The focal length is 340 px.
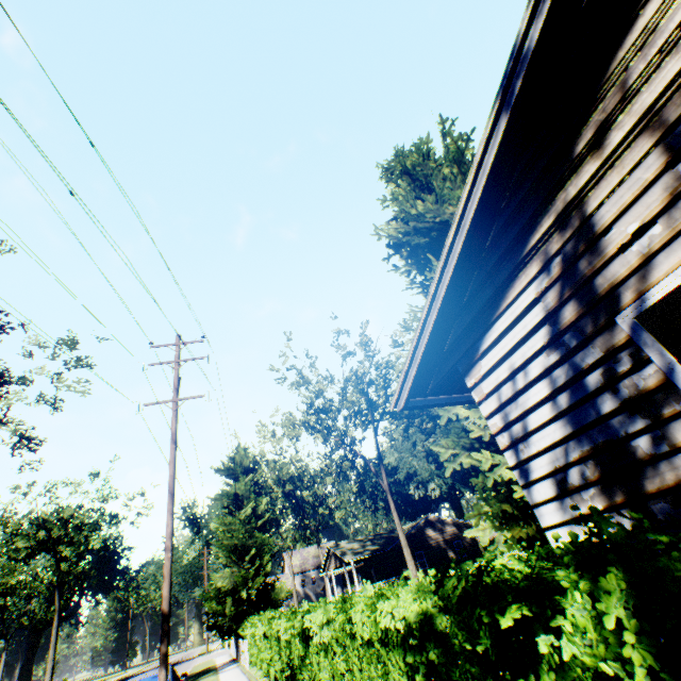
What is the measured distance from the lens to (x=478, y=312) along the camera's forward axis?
190 inches

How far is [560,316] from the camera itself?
12.2 ft

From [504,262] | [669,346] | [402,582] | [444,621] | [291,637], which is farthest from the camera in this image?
[291,637]

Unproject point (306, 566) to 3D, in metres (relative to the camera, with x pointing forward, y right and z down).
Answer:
(66.31, -6.53, 44.04)

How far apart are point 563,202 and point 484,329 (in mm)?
1745

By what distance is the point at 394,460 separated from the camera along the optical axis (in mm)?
49750

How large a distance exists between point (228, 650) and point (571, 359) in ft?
171

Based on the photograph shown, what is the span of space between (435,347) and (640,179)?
3.09 m

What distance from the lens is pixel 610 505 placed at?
3.28 metres

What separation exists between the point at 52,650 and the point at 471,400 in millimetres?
56819

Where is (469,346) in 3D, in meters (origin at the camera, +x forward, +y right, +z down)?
(5.00, 1.90, 0.09)

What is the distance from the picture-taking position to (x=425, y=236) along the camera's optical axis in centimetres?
1388

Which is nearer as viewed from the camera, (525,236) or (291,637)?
(525,236)

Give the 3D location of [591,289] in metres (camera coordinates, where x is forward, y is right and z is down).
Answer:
(3.42, 2.52, -0.51)

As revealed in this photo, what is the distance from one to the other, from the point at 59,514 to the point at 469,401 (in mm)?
53033

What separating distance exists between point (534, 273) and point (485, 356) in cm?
127

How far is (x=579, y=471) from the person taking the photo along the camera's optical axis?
3549 millimetres

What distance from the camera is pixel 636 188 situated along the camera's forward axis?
3045 millimetres

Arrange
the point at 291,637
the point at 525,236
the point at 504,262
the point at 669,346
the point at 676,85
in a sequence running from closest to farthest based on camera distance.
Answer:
the point at 676,85 < the point at 525,236 < the point at 504,262 < the point at 669,346 < the point at 291,637

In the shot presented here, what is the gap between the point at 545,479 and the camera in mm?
3906

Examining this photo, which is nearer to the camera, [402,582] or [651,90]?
[651,90]

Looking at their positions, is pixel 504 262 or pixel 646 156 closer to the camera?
pixel 646 156

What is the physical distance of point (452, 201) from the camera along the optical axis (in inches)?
551
